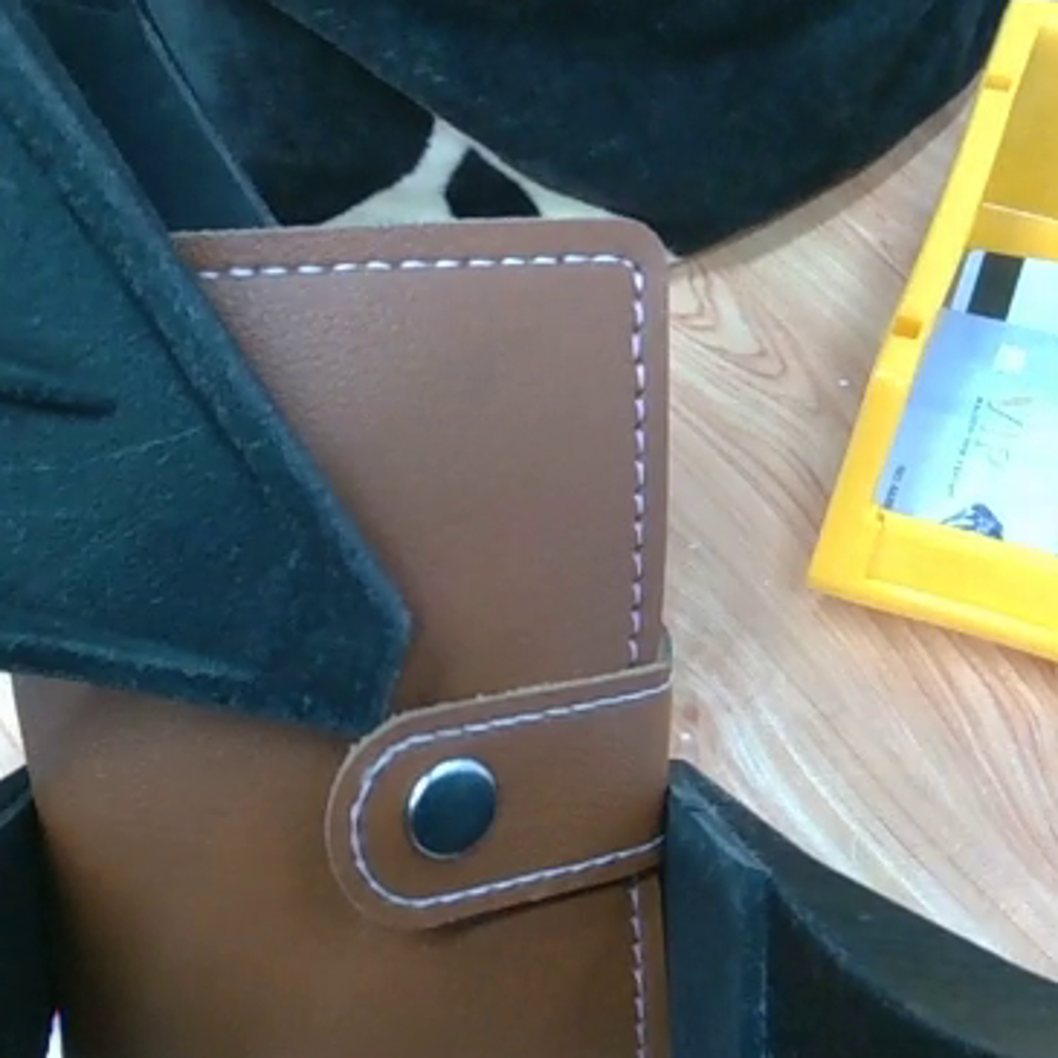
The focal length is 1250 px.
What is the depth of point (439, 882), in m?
0.119
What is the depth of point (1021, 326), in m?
0.400
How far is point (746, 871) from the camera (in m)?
0.105
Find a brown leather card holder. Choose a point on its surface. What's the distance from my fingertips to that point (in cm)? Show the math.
Where the fingertips would meet: pixel (364, 791), depth ~ 14.9 cm
Brown leather card holder: pixel (360, 969), depth ~ 12.4 cm
Ahead = object depth - fingertip depth = 12.4 - 14.9 = -2.5 cm
Right of the fingertips ~ 0.1 cm
Down from the fingertips ~ 1.4 cm
Straight-line distance = sqrt(ahead**2 + right**2 + down**2) = sqrt((-2.5)**2 + 0.1**2 + 1.4**2) = 2.9 cm
